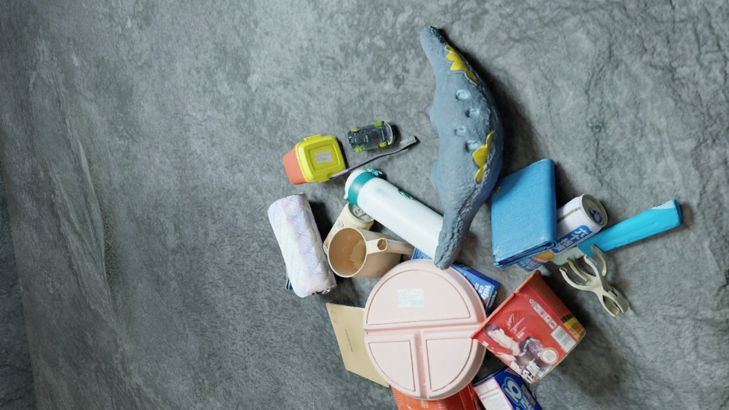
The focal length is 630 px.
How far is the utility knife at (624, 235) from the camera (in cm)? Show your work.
Opposite edges: (555, 263), (681, 210)
Actual size across the view ≈ 17.9 cm
Size in the image = sqrt((681 - 555)^2 + (263 - 210)^2) = 137 px
Depth = focal length * actual size / size in the image = 630 * 17.9 / 137 = 82.3 cm
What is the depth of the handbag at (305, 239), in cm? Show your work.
Opposite edges: (282, 198), (315, 294)
Actual size across the view ≈ 19.4 cm
Size in the image = sqrt((315 - 282)^2 + (294 - 198)^2) = 102 px
Depth = focal length * actual size / size in the image = 630 * 19.4 / 102 = 119.8 cm
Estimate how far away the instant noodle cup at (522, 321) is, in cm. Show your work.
Opposite edges: (501, 361), (563, 302)
Actual size across the view ≈ 11.9 cm
Size in the image = sqrt((563 - 501)^2 + (361 - 302)^2) = 86 px
Depth = focal length * actual size / size in the image = 630 * 11.9 / 86 = 87.2 cm
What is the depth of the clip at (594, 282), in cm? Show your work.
Opposite edges: (582, 255), (614, 317)
Actual size across the view ≈ 9.4 cm
Size in the image = sqrt((614 - 582)^2 + (317 - 255)^2) = 70 px
Depth = focal length * actual size / size in the image = 630 * 9.4 / 70 = 84.6 cm
